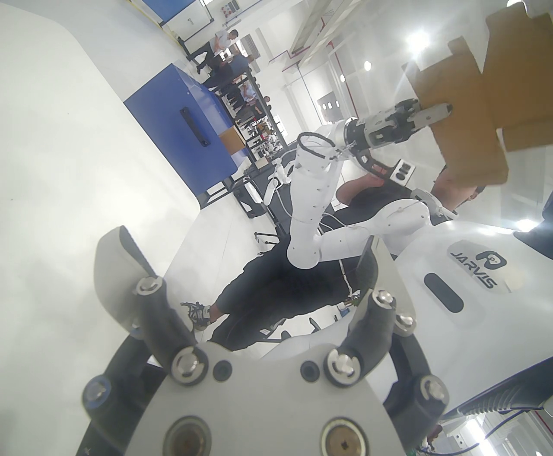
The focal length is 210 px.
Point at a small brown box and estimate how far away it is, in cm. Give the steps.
Position in the image: (231, 137)
Edges: (226, 130), (239, 150)
Size in pixels = √((239 − 226)² + (150 − 130)²) = 24 px
True size ≈ 8.9 cm
Depth = focal length × true size ÷ size in pixels = 210 × 8.9 ÷ 24 = 77.9 cm
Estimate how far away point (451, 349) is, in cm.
25.8
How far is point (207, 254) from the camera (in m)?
1.91
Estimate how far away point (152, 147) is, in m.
0.59
